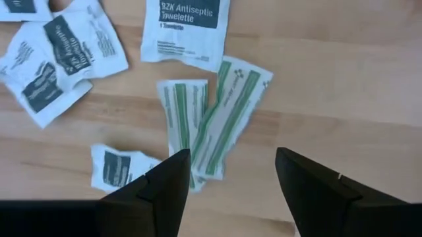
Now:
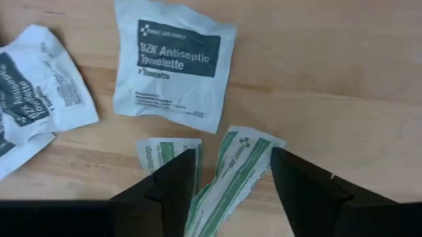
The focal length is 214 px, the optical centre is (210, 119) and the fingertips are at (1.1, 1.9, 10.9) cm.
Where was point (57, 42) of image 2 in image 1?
[99, 6]
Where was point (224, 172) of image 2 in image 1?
[225, 99]
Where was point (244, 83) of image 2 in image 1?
[239, 32]
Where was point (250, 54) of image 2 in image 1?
[242, 9]
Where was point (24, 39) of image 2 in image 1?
[75, 4]
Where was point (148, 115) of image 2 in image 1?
[167, 60]
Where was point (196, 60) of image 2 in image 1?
[202, 14]
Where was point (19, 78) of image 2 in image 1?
[70, 35]
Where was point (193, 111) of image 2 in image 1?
[201, 56]
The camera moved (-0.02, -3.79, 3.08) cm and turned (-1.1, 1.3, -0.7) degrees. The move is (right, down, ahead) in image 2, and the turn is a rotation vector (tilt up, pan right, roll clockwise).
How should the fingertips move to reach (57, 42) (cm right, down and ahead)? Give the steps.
Same point in image 1: (99, 6)
Lens distortion: small
With the camera's turn undone = (99, 6) rotated by (1.1, -1.3, 0.7) degrees = (93, -2)
Parallax in y = -2 - 42 = -44 px
Pixels from centre = -2 - 119 = -121 px
Depth = (focal length × move down - pixels from centre × move ahead) / parallax = (214 × (-3.79) - (-121) × 3.08) / (-44) = (-811.06 - (-372.68)) / (-44) = -438.38 / (-44) = 10.0 cm
Right of the camera = (x - centre x) × depth / focal length = (57 - 210) × 10.0 / 214 = -7.1 cm
Down from the camera = (y - centre y) × depth / focal length = (42 - 119) × 10.0 / 214 = -3.6 cm
Offset = (right, down, depth) - fingertips = (-7.1, -3.6, 10.0) - (1.1, 1.9, 10.9) = (-8.2, -5.5, -0.9) cm
Would closing now pinch that exact spot? no
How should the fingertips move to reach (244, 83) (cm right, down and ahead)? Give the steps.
Same point in image 1: (239, 32)
Lens distortion: small
With the camera's turn undone = (239, 32) rotated by (1.1, -1.3, 0.7) degrees = (235, 28)
Parallax in y = 28 - 83 = -55 px
Pixels from centre = 28 - 119 = -91 px
Depth = (focal length × move down - pixels from centre × move ahead) / parallax = (214 × (-3.79) - (-91) × 3.08) / (-55) = (-811.06 - (-280.28)) / (-55) = -530.78 / (-55) = 9.7 cm
Right of the camera = (x - centre x) × depth / focal length = (244 - 210) × 9.7 / 214 = 1.5 cm
Down from the camera = (y - centre y) × depth / focal length = (83 - 119) × 9.7 / 214 = -1.6 cm
Offset = (right, down, depth) - fingertips = (1.5, -1.6, 9.7) - (1.1, 1.9, 10.9) = (0.4, -3.5, -1.2) cm
Would closing now pinch that exact spot? no
